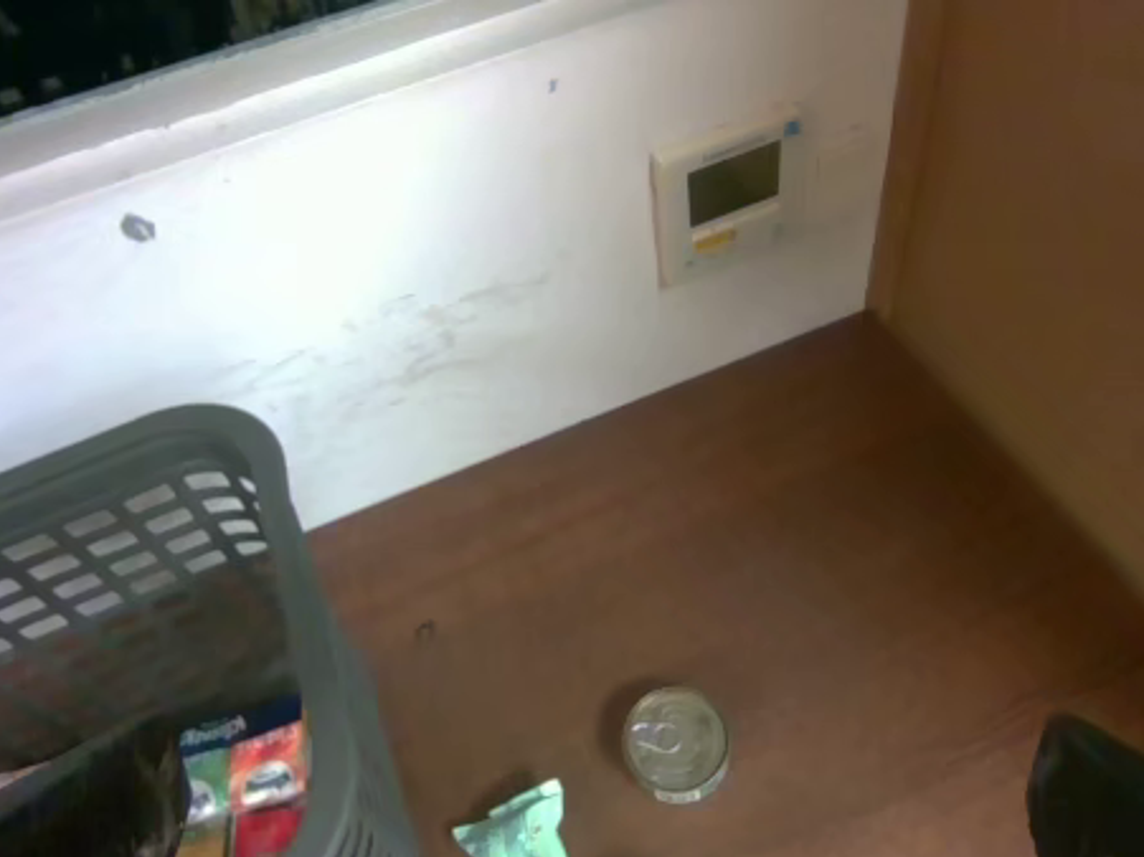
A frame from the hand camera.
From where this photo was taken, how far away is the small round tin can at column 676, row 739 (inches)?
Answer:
22.9 inches.
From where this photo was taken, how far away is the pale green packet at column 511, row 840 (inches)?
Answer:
21.1 inches.
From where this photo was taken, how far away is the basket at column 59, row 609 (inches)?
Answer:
20.7 inches.
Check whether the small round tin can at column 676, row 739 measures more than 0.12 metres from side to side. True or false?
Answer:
false
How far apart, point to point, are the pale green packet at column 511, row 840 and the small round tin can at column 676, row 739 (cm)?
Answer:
My estimate is 13.1 centimetres.
